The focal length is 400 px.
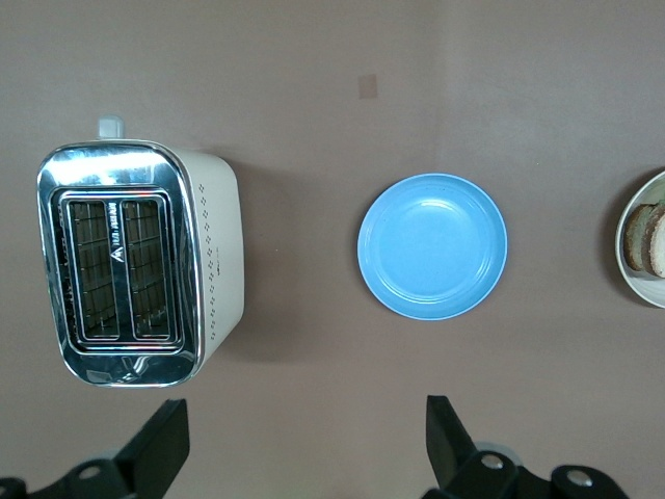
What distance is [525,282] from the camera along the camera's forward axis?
0.562m

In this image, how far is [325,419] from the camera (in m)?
0.609

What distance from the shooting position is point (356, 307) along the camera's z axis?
57.6cm

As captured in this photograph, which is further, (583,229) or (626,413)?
(626,413)

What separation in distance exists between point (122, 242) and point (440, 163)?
15.48 inches

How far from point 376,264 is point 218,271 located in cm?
21.5

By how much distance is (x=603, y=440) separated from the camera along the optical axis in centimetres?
59.9

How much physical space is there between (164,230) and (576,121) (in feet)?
1.708

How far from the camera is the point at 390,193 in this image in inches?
20.74

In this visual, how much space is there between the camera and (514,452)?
1.991ft

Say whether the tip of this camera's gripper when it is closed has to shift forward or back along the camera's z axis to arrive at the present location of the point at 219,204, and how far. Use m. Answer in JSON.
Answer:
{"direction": "forward", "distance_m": 0.290}

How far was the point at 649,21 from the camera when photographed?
500mm

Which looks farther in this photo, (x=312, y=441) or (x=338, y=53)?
(x=312, y=441)

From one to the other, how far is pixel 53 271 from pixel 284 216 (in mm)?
274

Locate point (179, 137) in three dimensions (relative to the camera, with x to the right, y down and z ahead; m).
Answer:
(-0.213, -0.158, 0.545)

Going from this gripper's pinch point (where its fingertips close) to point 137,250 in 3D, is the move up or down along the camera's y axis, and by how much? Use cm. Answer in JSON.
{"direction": "up", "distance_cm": 6.6}

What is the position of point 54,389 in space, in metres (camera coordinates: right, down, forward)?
(-0.433, 0.208, 0.614)

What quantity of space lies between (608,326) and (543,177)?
0.236 meters

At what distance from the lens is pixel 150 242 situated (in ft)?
1.362

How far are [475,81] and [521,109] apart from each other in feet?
0.232

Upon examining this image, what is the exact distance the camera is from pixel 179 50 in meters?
0.525

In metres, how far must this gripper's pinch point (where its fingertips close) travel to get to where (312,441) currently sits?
0.505

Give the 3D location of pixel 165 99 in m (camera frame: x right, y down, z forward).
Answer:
(-0.228, -0.207, 0.536)

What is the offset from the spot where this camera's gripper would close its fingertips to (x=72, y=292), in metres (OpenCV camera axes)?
(-0.249, -0.024, 0.229)

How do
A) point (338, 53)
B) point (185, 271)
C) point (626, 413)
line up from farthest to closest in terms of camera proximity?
point (626, 413)
point (338, 53)
point (185, 271)

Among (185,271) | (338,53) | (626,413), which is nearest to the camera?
(185,271)

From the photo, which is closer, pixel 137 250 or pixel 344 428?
pixel 137 250
